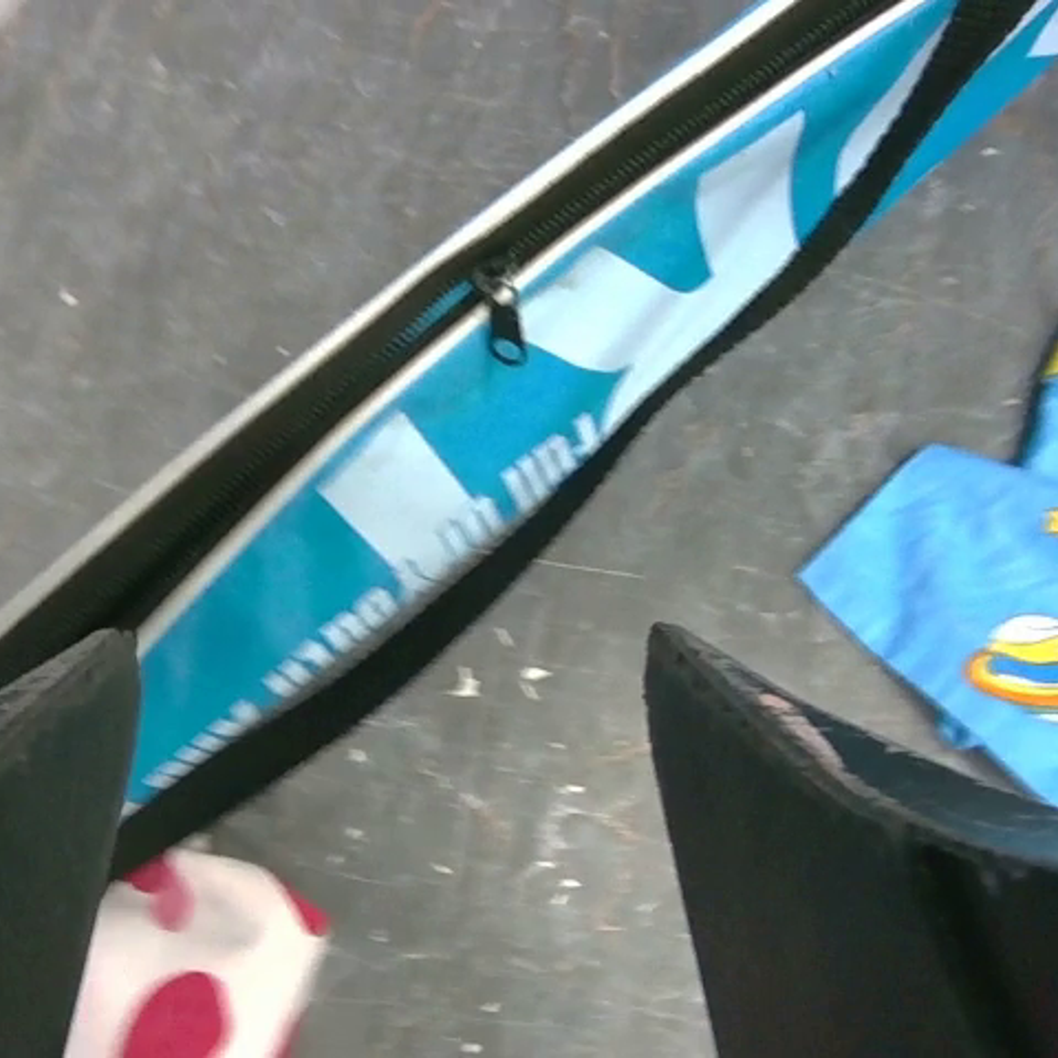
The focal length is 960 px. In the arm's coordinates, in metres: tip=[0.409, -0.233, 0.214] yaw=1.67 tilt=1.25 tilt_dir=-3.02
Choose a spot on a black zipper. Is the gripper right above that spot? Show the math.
Black zipper: pixel (261, 452)
Spot straight below the gripper: (448, 788)
Error right in the picture ≈ -0.031 m
Error up in the picture ≈ 0.053 m
Picture right, in the arm's axes = (cos(yaw), sin(yaw)) = (cos(1.67), sin(1.67)) = (-0.099, 0.995)
Picture up, in the arm's axes = (-sin(yaw), cos(yaw)) = (-0.995, -0.099)
Move = error right × picture right + error up × picture up = -0.031 × (-0.099, 0.995) + 0.053 × (-0.995, -0.099) = (-0.050, -0.036) m
Goal = tip + move = (0.409, -0.233) + (-0.050, -0.036) = (0.359, -0.269) m
Distance to move = √((-0.050)² + (-0.036)²) = 0.062 m
Lined up (within 0.02 m)? 0.062 ≥ 0.02, so no
